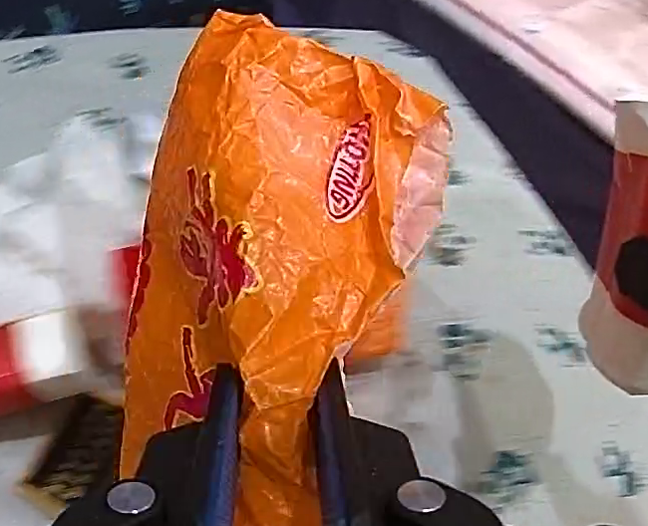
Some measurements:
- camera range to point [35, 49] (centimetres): 40
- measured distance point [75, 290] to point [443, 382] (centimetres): 18
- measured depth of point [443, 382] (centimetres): 30
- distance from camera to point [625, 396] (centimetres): 32
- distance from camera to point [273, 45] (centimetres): 14
